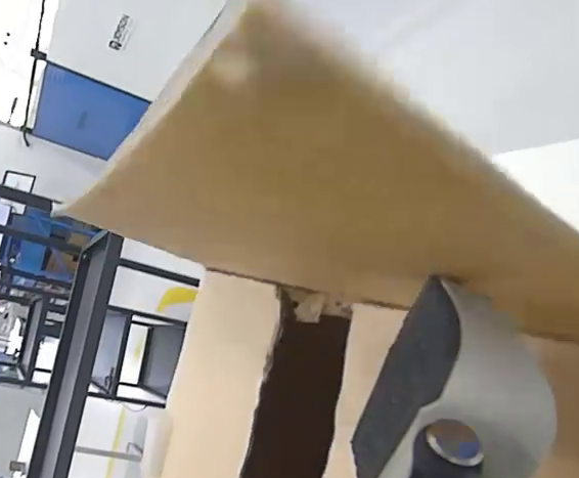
1. What distance separates the spot at pixel (x=45, y=160) from the camera (metres)? Reply in plain English.
The depth is 3.41 metres.
2. Depth to the spot at pixel (x=58, y=450), please. (Unit: metres) Reply in plain English.
Roughly 0.71 metres from the viewpoint.
3. Which object has the greater depth, the spot at pixel (x=152, y=7) or the spot at pixel (x=559, y=170)? Reply in plain English.
The spot at pixel (x=152, y=7) is further away.
4. Camera-to-spot at pixel (x=577, y=15) range (metres)? Reply in plain English.
The depth is 1.12 metres.
5. distance from camera to the spot at pixel (x=472, y=15) (metres)? Reply in plain English.
1.39 metres, roughly.
6. Looking at this photo, what's the depth of the spot at pixel (x=511, y=22) (metres)? Reply in plain English.
It's roughly 1.27 metres from the lens.
